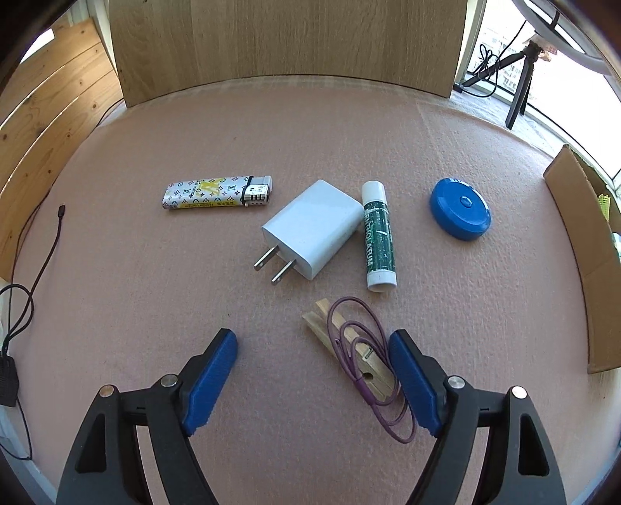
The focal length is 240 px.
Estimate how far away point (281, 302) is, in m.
0.127
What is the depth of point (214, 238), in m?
0.143
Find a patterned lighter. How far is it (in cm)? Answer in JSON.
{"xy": [217, 192], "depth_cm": 14.6}
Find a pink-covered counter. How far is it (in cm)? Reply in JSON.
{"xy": [155, 295], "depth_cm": 12.7}
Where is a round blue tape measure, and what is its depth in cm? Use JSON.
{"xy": [460, 213], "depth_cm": 13.6}
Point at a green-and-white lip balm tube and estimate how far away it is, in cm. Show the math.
Position in the image: (379, 236)
Opposite edges: (364, 237), (391, 235)
Size in the image = √((391 − 364)² + (237 − 235)²) = 27 px
True size ≈ 1.5 cm
Distance from the camera = focal length × true size / size in the image = 240 × 1.5 / 27 = 13.3 cm
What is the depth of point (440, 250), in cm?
13.9
